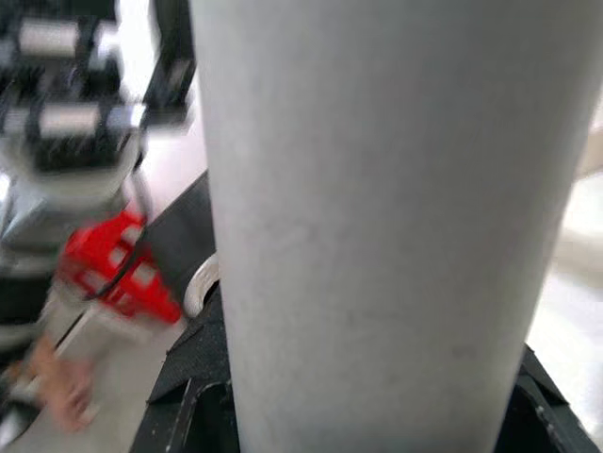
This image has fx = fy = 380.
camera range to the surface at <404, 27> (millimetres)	48
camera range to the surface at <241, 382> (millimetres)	60
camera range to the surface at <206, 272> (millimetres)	419
